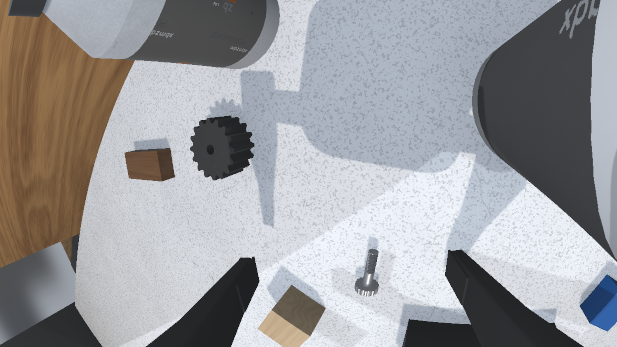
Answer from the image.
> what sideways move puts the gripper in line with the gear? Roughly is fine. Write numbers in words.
Seven centimetres left.
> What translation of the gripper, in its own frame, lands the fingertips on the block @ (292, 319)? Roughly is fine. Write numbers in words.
Four centimetres left, four centimetres down and zero centimetres forward.
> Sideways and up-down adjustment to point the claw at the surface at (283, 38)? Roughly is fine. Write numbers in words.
Four centimetres left and thirteen centimetres up.
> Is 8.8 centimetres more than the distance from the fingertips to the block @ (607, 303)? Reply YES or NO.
NO.
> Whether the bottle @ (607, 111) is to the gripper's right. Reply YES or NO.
YES.
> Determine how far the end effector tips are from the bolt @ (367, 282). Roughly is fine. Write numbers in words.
Two centimetres.
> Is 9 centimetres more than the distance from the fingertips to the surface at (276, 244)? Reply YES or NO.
YES.
